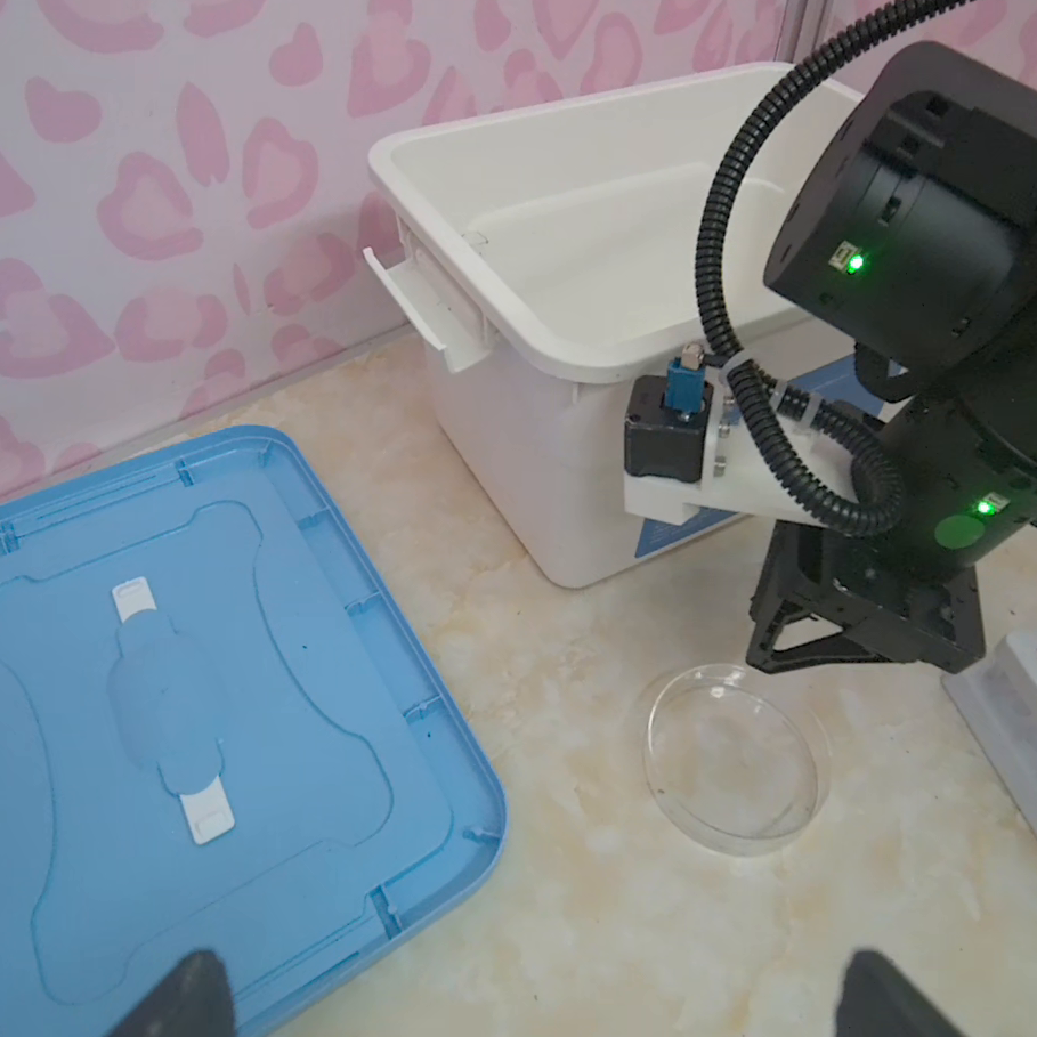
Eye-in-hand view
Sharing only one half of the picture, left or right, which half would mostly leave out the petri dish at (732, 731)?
left
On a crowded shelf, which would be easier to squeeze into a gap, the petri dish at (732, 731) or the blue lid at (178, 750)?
the petri dish
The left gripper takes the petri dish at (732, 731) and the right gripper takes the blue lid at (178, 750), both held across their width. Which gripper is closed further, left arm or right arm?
left arm
